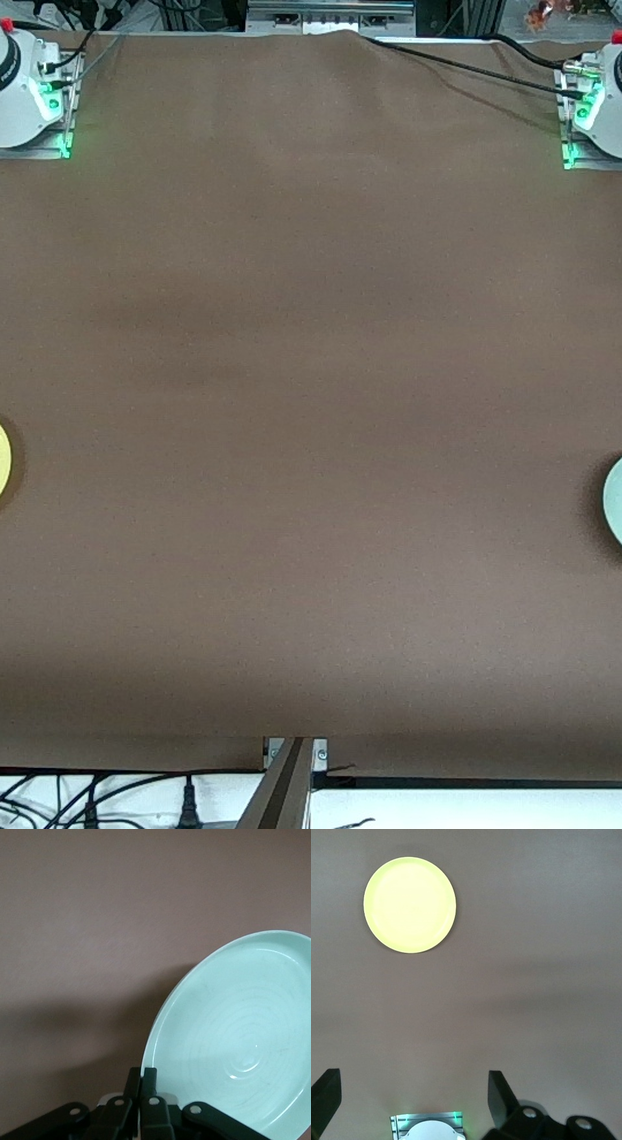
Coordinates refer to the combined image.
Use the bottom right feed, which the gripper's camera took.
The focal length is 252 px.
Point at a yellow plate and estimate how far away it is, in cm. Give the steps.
Position in the image: (409, 904)
Edge pixels: (410, 857), (410, 953)
Span in pixels = 953 - 857 = 96 px
Real span ≈ 18.7 cm
Depth = focal length * real span / span in pixels = 252 * 18.7 / 96 = 49.1 cm
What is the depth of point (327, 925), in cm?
52.6
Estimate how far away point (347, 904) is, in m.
0.515
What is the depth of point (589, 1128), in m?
0.092
